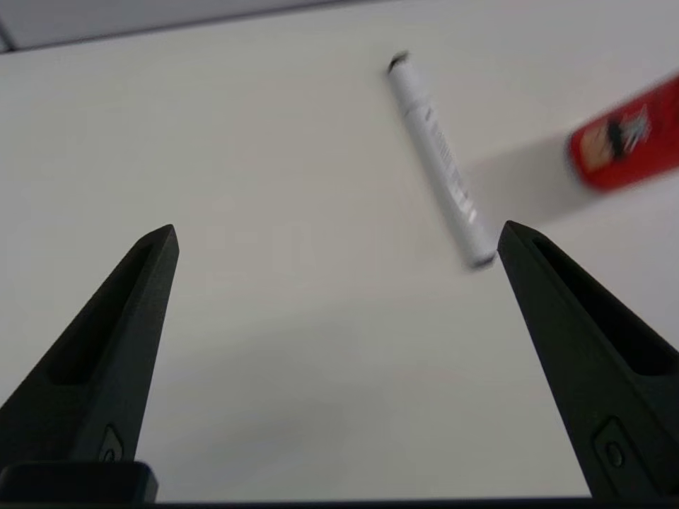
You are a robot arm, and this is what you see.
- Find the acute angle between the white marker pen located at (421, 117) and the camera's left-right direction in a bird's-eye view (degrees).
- 68 deg
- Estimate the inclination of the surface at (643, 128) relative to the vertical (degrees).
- 4 deg
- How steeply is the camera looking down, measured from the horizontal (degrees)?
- 71 deg
